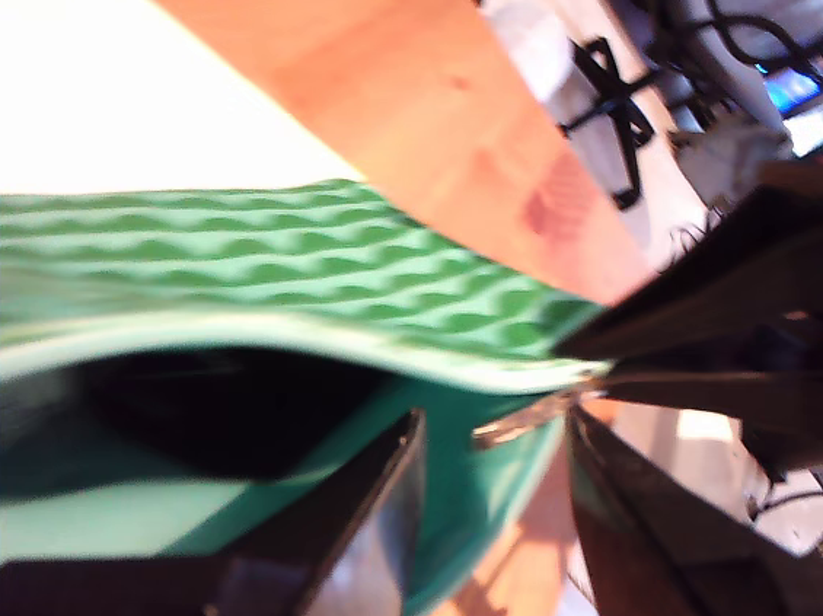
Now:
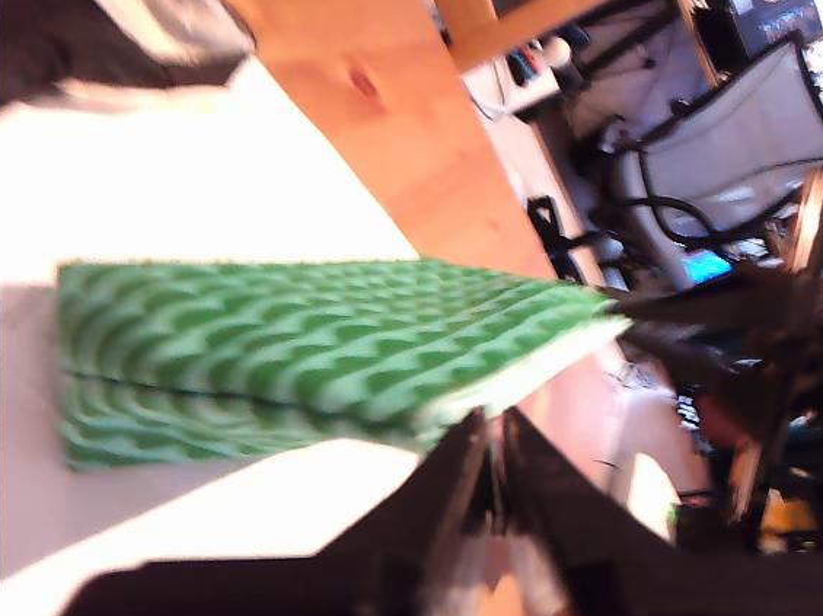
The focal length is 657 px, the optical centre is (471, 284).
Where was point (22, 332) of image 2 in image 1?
out of view
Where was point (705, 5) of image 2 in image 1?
out of view
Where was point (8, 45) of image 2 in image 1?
out of view
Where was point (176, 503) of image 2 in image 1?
out of view
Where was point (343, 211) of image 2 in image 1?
[183, 102]
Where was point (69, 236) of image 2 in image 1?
out of view
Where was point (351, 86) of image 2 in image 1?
out of view
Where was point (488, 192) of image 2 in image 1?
[451, 41]
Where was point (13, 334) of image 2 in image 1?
out of view
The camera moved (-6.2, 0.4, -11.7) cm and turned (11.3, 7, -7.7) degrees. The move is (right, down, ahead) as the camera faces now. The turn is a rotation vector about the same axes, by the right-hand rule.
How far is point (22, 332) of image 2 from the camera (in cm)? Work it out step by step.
In image 1: out of view, so can't triangulate
Depth ≈ 20.7 cm
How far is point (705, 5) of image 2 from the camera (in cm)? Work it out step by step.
In image 1: out of view, so can't triangulate
Depth ≈ 275.1 cm
